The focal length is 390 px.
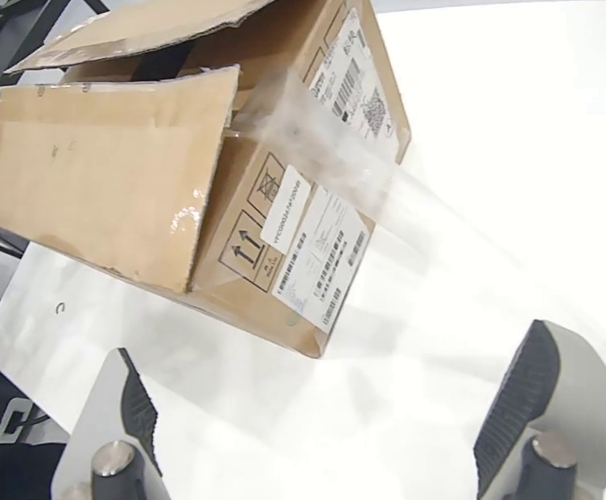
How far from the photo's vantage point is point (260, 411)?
348 millimetres

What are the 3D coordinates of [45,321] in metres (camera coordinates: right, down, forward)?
(-0.368, 0.107, 0.572)

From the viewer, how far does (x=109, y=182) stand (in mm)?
267

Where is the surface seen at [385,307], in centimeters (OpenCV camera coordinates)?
(7.0, 5.4, 33.1)

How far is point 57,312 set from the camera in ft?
1.859

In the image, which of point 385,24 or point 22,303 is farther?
point 22,303

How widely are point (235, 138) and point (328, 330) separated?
184 millimetres

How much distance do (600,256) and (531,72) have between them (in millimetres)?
189

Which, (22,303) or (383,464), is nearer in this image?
(383,464)

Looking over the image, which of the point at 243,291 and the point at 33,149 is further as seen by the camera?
the point at 33,149

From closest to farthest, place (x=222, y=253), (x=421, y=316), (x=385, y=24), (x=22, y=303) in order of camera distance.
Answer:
1. (x=222, y=253)
2. (x=421, y=316)
3. (x=385, y=24)
4. (x=22, y=303)

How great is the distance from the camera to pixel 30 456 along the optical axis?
0.911 meters

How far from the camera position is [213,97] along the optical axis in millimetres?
214

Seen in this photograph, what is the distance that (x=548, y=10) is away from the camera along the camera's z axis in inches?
14.57

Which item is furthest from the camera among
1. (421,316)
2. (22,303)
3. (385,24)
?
(22,303)

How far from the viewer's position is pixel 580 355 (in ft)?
0.249

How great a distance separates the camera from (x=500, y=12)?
0.397 m

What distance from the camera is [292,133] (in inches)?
10.21

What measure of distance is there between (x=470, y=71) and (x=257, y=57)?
9.17 inches

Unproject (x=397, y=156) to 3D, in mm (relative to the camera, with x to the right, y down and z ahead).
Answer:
(88, -84, 378)

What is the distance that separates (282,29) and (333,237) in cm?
14.8

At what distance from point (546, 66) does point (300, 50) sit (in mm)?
246

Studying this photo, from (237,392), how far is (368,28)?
0.326 meters
